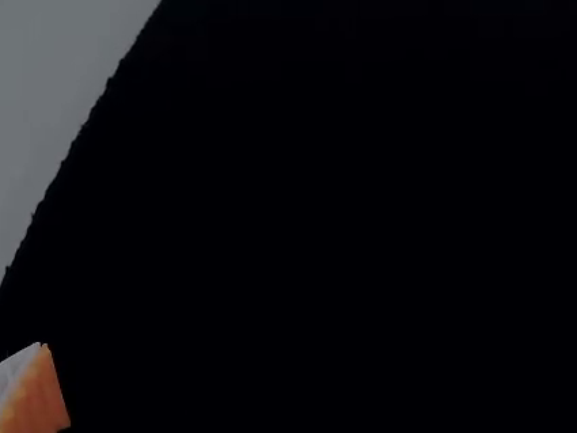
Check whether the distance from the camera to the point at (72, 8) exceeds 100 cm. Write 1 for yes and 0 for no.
0

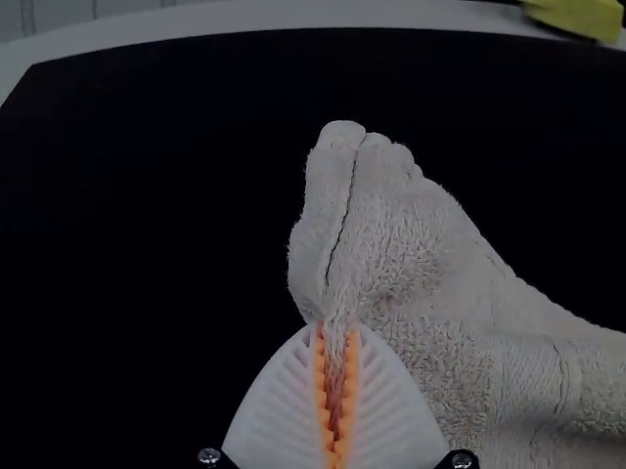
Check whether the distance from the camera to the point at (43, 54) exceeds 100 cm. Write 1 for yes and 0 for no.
0

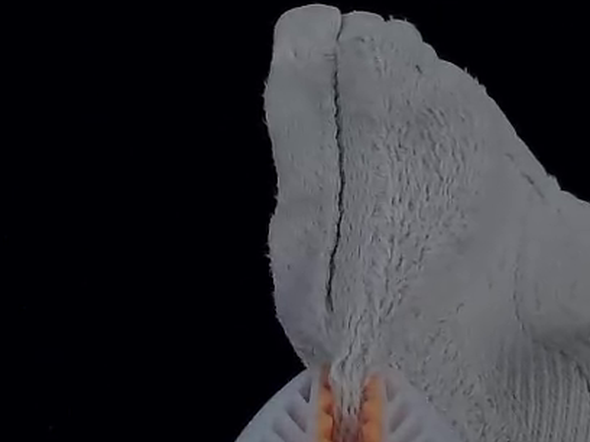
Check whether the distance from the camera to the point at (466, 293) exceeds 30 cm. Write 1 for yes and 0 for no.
0

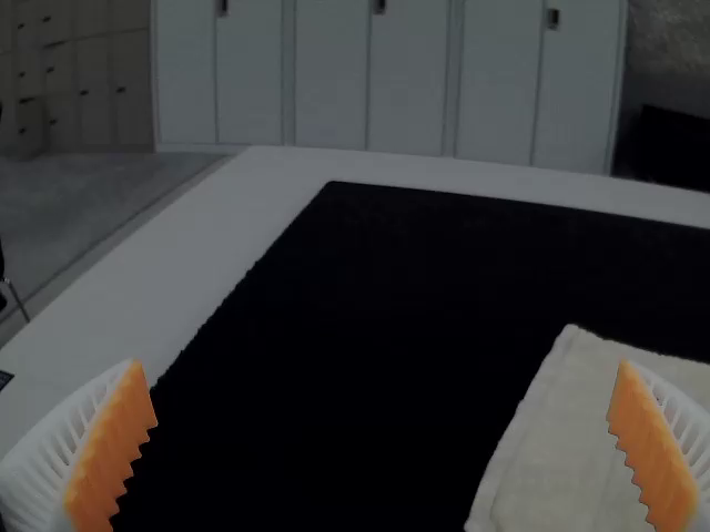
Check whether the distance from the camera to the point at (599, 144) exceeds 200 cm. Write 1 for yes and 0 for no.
1

